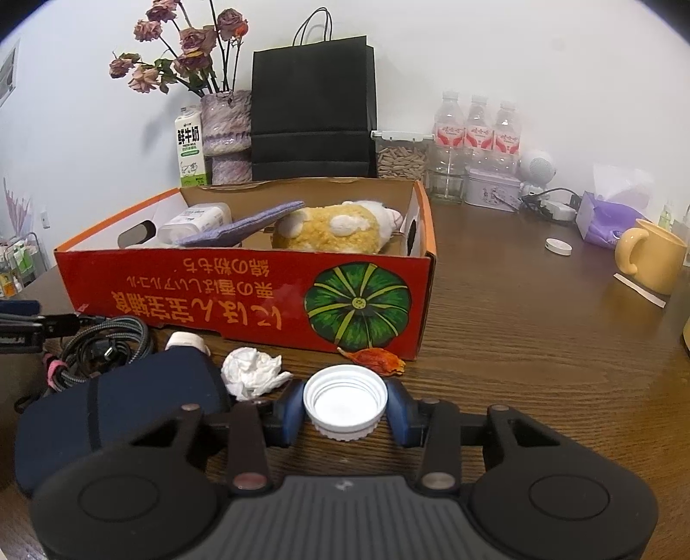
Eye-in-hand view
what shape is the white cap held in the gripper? round
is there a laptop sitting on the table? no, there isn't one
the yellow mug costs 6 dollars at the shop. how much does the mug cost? the mug costs 6 dollars.
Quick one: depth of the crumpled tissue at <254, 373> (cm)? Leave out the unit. 16.7
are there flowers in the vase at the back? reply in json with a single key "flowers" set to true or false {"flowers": true}
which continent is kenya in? africa
